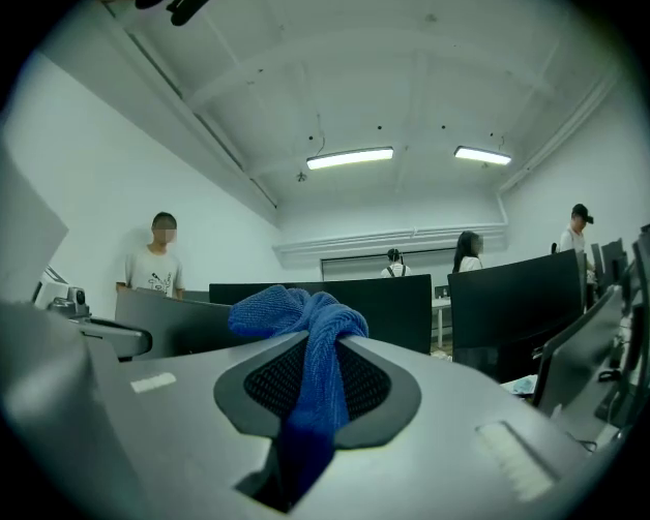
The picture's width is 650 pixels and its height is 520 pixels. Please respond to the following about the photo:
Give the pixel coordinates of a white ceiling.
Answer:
(410, 70)

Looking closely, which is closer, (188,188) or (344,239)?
(188,188)

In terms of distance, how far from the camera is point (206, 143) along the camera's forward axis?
1646mm

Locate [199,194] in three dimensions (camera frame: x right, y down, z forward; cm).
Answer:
(-148.1, -76.1, 146.6)

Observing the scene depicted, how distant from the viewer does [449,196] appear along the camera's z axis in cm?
271.1

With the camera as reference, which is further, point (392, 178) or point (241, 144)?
point (392, 178)

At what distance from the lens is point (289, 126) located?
189.5 cm

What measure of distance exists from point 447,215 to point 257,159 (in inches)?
154.53

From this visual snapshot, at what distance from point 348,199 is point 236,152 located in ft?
7.814

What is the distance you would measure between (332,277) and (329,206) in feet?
5.181

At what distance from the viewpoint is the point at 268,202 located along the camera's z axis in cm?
342.3

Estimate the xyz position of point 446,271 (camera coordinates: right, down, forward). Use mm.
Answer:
(2585, 252, 2830)

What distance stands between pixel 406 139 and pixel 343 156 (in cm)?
125.6

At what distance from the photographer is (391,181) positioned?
295.1 centimetres

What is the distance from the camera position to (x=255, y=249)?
99.95 inches

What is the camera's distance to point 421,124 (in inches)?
66.44

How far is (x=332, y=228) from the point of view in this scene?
325.5 cm

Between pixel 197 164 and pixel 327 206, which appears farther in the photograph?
pixel 327 206
